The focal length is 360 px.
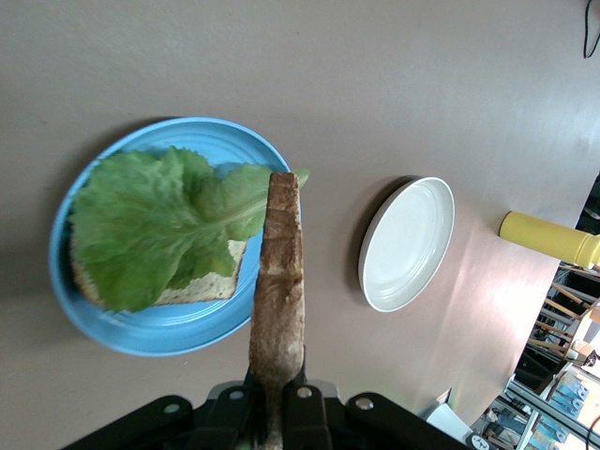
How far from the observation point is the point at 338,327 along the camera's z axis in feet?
1.63

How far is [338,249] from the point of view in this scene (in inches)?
17.30

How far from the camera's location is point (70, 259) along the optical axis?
238mm

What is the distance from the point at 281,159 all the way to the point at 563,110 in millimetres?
750

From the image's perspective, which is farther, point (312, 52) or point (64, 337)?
point (312, 52)

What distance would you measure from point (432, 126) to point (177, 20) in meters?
0.34

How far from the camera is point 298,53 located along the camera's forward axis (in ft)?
1.03

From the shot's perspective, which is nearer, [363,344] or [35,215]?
[35,215]

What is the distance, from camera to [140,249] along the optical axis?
0.25 meters

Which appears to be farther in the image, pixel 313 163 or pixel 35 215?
pixel 313 163

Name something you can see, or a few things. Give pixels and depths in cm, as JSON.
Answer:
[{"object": "slice", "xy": [278, 281], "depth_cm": 13.1}, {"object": "ruffled green lettuce leaf", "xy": [155, 220], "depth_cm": 24.9}]

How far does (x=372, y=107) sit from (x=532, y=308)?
1144mm

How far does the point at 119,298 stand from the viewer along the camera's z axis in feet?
0.81

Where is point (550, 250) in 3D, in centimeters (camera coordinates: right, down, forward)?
(47.9, 4.2, 69.6)

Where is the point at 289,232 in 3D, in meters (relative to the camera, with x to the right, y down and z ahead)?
(-0.006, 0.002, 0.146)

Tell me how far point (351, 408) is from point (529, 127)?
0.74 metres

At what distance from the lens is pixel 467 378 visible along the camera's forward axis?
1.00 metres

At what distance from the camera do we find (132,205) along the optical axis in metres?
0.24
